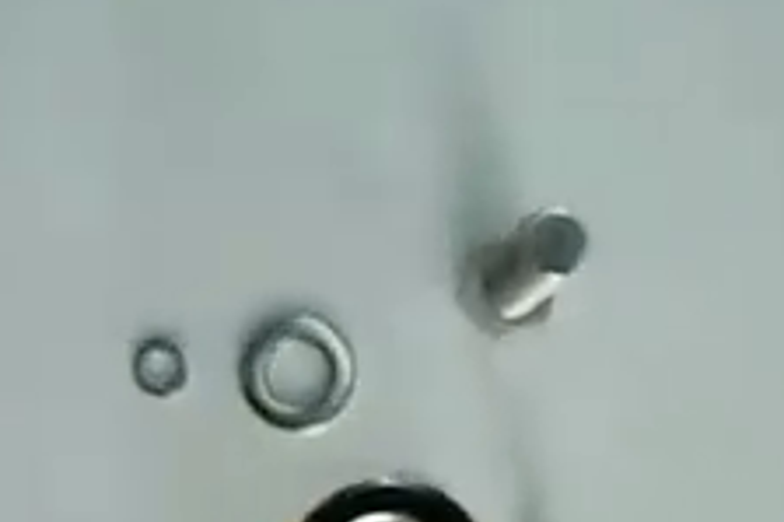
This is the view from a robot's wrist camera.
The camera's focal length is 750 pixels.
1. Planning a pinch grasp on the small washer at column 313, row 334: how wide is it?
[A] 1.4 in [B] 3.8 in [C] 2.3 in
A
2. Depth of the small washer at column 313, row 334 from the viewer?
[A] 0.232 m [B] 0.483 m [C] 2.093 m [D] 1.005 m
A
